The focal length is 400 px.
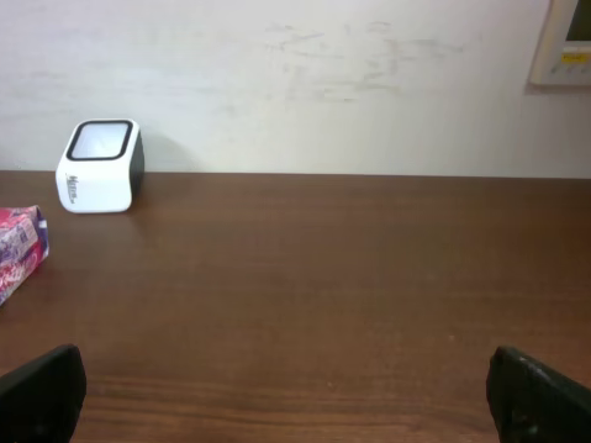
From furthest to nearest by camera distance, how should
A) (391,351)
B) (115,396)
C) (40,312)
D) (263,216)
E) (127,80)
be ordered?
(127,80) → (263,216) → (40,312) → (391,351) → (115,396)

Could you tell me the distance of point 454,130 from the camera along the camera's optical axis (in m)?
0.603

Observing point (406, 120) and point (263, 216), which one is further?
point (406, 120)

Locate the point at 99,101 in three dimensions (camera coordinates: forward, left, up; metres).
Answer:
(0.576, 0.289, 0.176)

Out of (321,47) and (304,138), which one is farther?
(304,138)

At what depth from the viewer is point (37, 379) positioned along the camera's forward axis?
77 mm

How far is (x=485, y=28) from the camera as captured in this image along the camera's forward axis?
53.6 centimetres

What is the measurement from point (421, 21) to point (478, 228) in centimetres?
28.1

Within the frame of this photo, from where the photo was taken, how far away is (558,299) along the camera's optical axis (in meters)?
0.383

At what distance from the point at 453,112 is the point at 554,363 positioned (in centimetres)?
38.6

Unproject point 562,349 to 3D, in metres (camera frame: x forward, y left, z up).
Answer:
(0.327, -0.214, -0.103)

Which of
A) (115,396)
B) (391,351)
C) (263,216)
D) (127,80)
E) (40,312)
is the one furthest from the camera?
(127,80)

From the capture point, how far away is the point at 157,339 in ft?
1.058

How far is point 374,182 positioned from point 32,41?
20.59 inches

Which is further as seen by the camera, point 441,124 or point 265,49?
point 441,124

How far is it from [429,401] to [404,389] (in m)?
0.018

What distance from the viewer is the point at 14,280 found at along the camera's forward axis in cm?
36.2

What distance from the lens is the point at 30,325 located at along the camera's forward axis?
0.332 metres

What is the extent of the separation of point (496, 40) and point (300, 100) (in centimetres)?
27.4

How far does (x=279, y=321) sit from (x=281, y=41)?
383 millimetres

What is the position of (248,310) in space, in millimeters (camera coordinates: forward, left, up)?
(357, 42, -79)

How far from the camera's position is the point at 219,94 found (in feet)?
1.879

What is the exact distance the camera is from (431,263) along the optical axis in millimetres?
426
